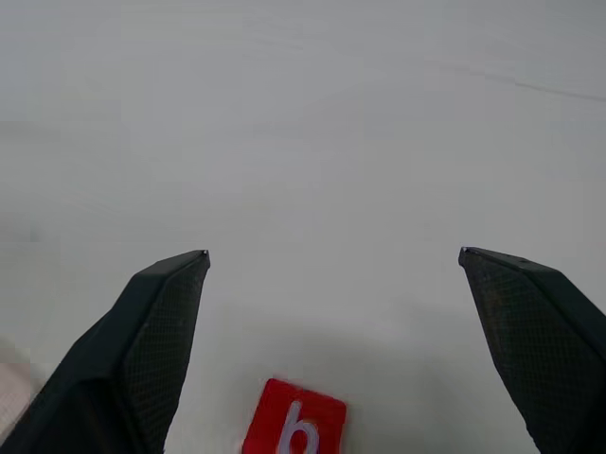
1. farther from camera: the spot at pixel (350,430) or the spot at pixel (124,338)? Answer in a sentence.
The spot at pixel (350,430) lies farther out.
2. How far away does the spot at pixel (546,332) sit from the point where this was shot? Use inches. No need to be exact. Tell me briefly.
Roughly 3 inches from the viewpoint.
3. Depth of the spot at pixel (173,285) from the viewer? Use inches. No need to be exact. Tell me briefly.
Roughly 3 inches.
4. Can you tell how far the spot at pixel (184,257) is from the camera? Use inches. No need to be exact. Tell me briefly.
Somewhere near 4 inches.
5. please estimate depth for the spot at pixel (495,325)
Use inches. No need to be exact. Tell me briefly.
Depth: 3 inches.
6. Can you tell how far the spot at pixel (489,314) is from the camera? Use inches. No need to be exact. Tell me briefly.
Roughly 4 inches from the viewpoint.
7. How far is it from the spot at pixel (124,338) over to the spot at pixel (546,332)? Use inches. No need to be exact. Tell me briefly.
About 3 inches apart.
